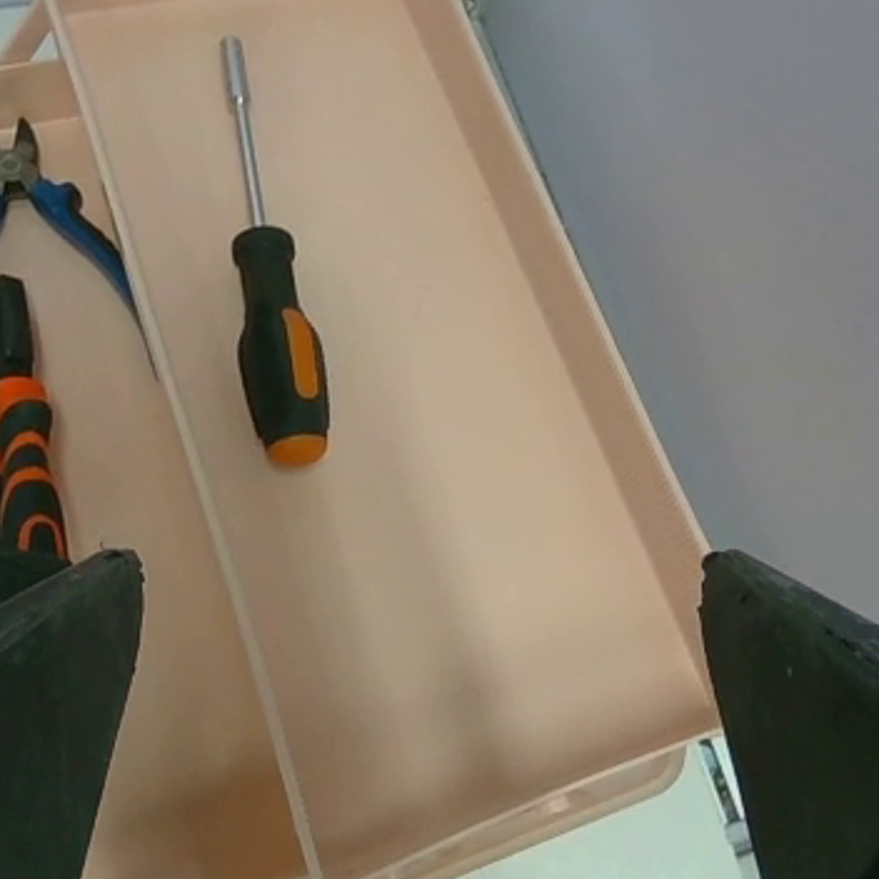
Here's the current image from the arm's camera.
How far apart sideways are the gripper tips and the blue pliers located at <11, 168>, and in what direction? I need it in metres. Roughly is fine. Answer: left: 0.19 metres
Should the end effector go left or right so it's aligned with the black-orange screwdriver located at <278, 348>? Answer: left
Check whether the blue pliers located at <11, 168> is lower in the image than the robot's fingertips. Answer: no
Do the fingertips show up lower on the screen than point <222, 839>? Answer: no
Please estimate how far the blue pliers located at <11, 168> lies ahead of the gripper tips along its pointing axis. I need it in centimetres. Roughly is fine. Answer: 31 centimetres
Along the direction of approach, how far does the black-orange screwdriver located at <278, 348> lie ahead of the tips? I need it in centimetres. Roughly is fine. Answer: 18 centimetres
